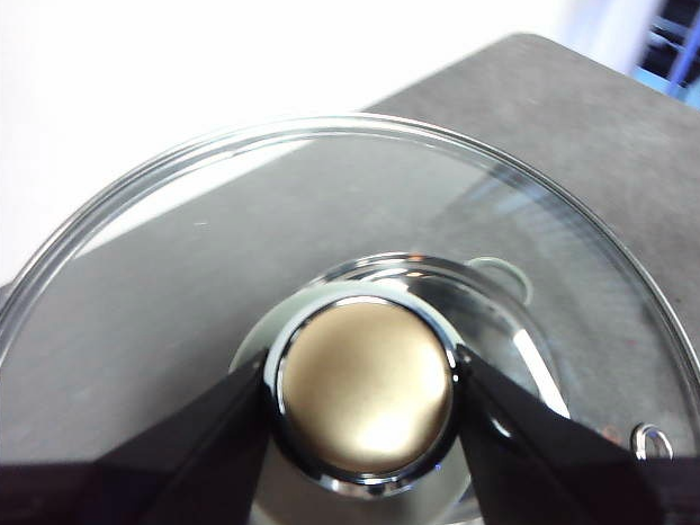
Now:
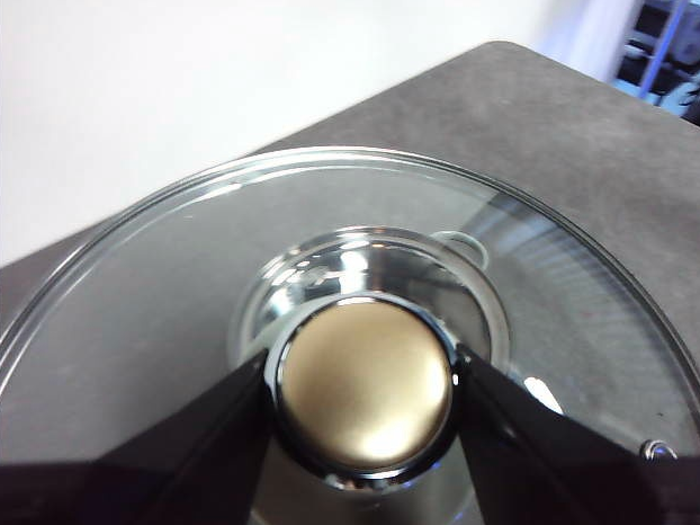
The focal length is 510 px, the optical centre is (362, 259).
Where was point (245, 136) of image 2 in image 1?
hidden
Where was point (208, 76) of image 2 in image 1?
[218, 79]
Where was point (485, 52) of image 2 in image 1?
[509, 45]
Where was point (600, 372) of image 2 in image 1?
[647, 414]
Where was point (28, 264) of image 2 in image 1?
hidden
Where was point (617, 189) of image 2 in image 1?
[657, 202]
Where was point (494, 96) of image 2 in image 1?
[521, 95]
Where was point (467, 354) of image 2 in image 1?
on the gripper
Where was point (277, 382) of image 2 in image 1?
moved
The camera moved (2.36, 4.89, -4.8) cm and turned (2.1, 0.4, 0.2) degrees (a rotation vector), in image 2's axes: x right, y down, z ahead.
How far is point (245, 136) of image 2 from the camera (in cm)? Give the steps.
Same point in image 1: hidden, so can't triangulate
Depth by eye ≈ 81.5 cm
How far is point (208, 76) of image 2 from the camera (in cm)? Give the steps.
Same point in image 1: (218, 79)
Lens distortion: small
Corrected for the turn = (218, 79) rotated by (-2.1, -0.4, -0.2) degrees = (215, 100)
Disparity in y = 100 − 76 = 24 px
Pixels from centre = 100 − 259 = -159 px
Depth = (focal length × move down − pixels from centre × move ahead) / disparity = (510 × 4.89 − (-159) × (-4.8)) / 24 = (2493.9 − 763.2) / 24 = 1730.7 / 24 = 72.1 cm
